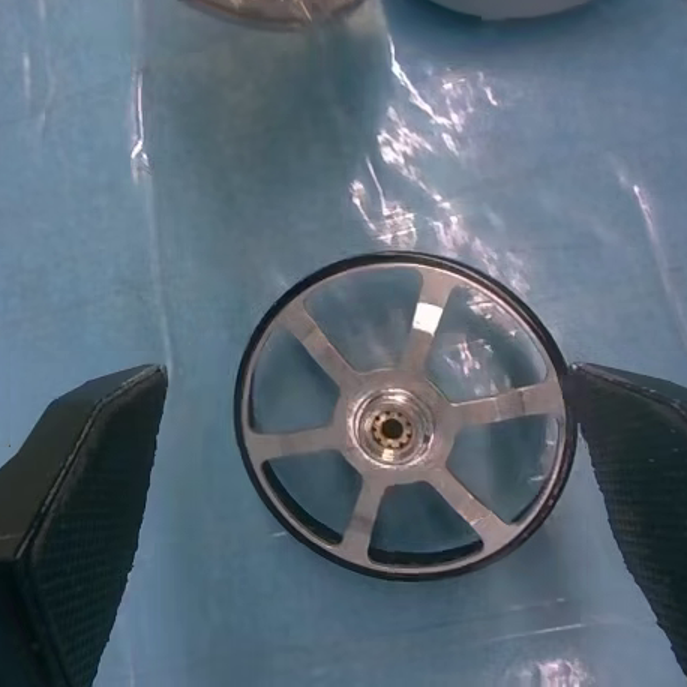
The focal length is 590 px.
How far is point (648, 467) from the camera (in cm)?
8.0
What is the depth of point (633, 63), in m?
0.167
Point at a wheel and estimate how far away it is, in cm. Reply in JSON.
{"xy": [396, 420], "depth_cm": 14.1}
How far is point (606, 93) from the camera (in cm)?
16.8
